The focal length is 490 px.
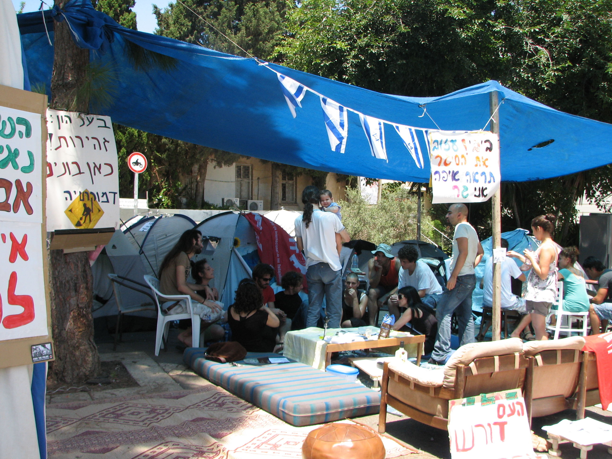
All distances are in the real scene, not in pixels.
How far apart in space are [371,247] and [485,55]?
211 inches

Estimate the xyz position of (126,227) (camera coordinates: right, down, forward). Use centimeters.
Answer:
(-287, -4, 788)

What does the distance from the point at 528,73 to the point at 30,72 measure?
872cm

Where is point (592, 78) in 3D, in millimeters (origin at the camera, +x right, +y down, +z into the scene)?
(5765, -3048, 9906)

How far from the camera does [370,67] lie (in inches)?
403

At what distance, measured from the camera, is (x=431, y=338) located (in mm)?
5230

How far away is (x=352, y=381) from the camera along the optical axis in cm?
402

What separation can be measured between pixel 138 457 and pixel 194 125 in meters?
3.45

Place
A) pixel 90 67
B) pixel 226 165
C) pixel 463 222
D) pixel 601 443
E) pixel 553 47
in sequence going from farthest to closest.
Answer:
pixel 226 165
pixel 553 47
pixel 463 222
pixel 90 67
pixel 601 443

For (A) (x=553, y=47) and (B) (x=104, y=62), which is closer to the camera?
(B) (x=104, y=62)

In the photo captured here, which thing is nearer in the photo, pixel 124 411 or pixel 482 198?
pixel 124 411

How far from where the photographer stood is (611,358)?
350 cm

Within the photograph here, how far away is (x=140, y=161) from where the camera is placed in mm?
9148

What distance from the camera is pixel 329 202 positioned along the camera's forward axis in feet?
17.1

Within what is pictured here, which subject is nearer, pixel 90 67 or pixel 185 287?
pixel 90 67

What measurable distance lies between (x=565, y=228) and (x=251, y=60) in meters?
10.3

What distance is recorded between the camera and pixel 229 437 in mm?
3162

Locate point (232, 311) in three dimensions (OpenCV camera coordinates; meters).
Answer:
(-0.72, 0.80, 4.79)

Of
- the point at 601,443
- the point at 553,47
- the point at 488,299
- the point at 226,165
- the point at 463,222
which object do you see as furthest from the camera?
the point at 226,165

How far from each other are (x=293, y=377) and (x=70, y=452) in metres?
1.73

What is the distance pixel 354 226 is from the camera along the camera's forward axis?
15781 mm

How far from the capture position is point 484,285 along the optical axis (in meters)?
5.89

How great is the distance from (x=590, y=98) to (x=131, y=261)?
952 centimetres
